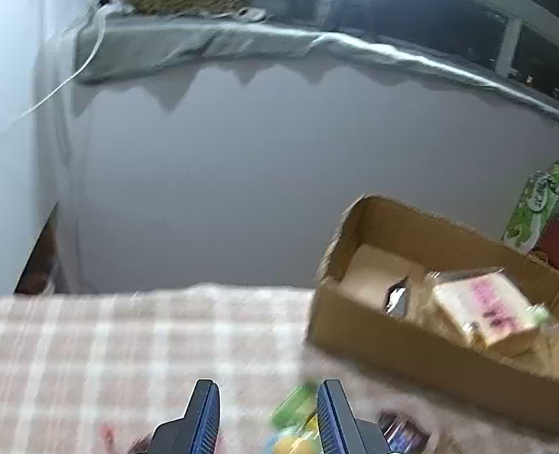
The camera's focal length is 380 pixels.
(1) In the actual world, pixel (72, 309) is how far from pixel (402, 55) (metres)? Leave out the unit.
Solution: 0.675
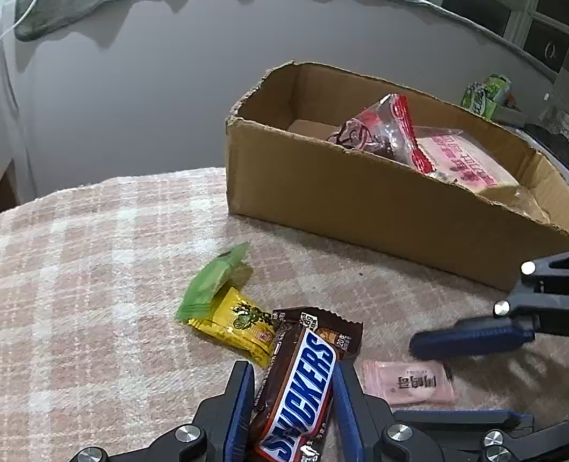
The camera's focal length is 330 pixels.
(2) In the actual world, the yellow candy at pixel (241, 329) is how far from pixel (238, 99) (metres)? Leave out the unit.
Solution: 0.577
